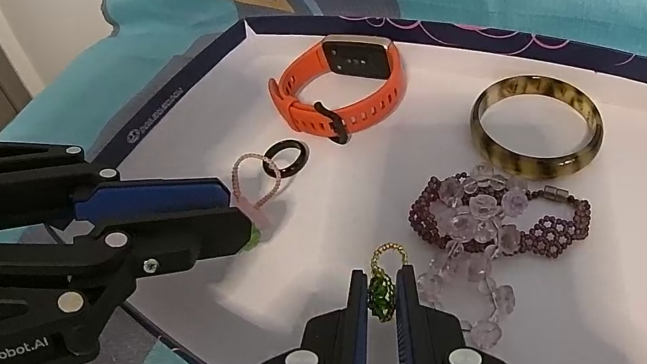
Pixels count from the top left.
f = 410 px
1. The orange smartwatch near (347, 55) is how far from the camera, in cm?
approximately 21.7 cm
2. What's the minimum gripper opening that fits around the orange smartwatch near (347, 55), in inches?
approximately 2.6 in
